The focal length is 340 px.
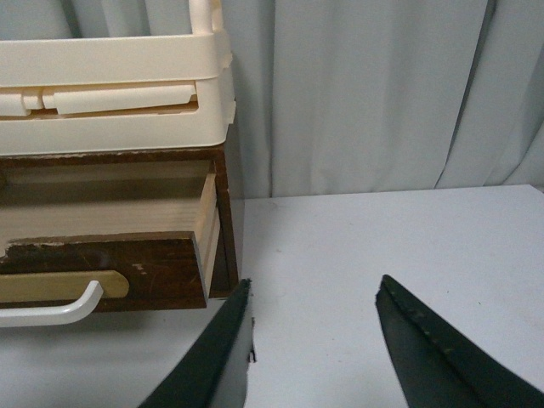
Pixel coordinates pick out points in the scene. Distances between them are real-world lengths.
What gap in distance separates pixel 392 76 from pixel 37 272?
54.7 cm

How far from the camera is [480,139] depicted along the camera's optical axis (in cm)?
62.6

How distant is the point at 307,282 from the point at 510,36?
493mm

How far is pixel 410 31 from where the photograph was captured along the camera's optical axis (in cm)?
51.5

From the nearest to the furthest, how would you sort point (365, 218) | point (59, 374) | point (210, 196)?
point (210, 196) < point (59, 374) < point (365, 218)

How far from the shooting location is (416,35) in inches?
20.44

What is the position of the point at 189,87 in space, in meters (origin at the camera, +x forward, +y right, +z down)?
(0.312, -0.076, -0.111)

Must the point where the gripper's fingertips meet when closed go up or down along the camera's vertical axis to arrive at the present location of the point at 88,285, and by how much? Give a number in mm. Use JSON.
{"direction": "down", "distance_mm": 31}

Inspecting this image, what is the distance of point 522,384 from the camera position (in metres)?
0.06

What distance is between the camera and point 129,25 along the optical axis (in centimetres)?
48.1

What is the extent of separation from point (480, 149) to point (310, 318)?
18.88 inches

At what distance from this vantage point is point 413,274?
0.49 m

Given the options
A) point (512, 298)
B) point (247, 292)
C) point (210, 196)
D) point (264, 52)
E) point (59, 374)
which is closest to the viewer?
point (247, 292)

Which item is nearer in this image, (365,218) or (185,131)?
(185,131)

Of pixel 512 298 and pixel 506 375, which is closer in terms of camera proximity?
pixel 506 375

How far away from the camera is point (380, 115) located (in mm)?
588

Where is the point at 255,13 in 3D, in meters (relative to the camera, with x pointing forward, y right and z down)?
(0.488, -0.025, -0.283)

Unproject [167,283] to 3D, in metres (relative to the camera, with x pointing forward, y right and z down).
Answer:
(0.248, -0.077, 0.055)

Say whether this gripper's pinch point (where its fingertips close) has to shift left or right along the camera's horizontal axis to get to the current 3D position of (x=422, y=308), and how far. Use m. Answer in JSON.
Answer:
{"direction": "right", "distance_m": 0.029}

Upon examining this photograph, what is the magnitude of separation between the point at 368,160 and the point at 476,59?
23.4 centimetres

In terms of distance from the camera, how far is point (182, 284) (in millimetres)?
249

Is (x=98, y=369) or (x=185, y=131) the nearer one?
(x=185, y=131)

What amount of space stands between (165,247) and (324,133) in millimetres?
435

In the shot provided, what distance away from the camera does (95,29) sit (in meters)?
0.49

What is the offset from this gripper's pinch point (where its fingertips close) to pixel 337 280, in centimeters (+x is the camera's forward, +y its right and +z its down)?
(38.0, 8.4, 8.1)

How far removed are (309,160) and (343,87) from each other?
0.461ft

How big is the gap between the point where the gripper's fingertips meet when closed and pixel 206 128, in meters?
0.26
